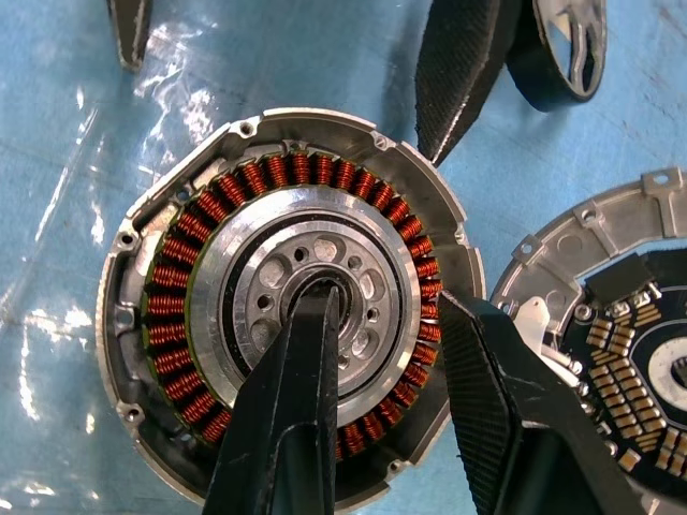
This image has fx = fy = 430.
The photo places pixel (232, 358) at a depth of 94mm.
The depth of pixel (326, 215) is 102mm.
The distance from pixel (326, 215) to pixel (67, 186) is 68mm.
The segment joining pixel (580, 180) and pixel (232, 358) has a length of 194mm.
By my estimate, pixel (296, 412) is 61mm from the camera.
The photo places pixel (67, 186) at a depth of 108mm.
